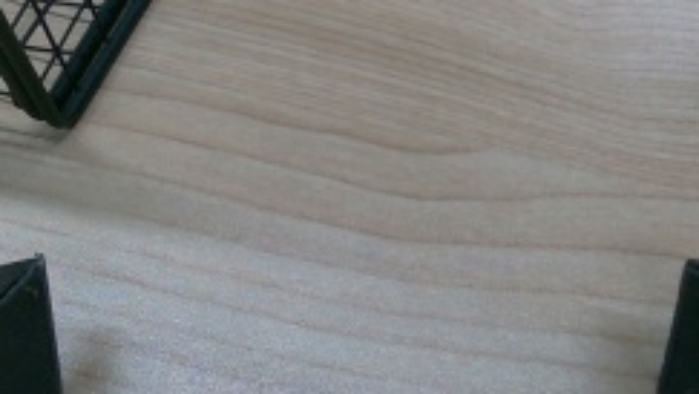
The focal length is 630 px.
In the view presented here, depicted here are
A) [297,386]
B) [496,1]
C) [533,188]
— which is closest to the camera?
[297,386]

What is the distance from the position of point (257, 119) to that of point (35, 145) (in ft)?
0.136

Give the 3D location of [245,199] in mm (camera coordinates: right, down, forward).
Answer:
(-18, 1, 110)

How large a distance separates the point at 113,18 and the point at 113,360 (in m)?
0.072

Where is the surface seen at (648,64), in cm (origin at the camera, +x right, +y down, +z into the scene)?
(6.0, -2.6, 13.2)

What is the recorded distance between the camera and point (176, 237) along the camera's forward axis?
4.15 inches

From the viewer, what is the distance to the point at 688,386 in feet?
0.264

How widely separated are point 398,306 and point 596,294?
1.30 inches

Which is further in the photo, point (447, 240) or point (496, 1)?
point (496, 1)

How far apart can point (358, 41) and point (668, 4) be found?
0.068 metres

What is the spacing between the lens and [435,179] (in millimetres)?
115

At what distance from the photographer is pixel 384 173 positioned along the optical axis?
0.115m

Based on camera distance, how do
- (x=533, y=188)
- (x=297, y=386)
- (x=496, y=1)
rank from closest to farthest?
(x=297, y=386) < (x=533, y=188) < (x=496, y=1)

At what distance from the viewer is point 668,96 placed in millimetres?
128

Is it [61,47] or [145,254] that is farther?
[61,47]

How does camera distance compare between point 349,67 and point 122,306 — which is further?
point 349,67

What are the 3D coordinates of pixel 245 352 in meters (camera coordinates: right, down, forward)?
(-0.016, 0.024, 0.096)

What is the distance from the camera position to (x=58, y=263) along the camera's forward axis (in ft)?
0.333

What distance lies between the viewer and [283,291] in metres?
0.102

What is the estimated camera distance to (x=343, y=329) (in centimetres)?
9.9

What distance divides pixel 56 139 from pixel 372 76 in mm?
62

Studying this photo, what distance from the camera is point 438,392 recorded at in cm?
9.5
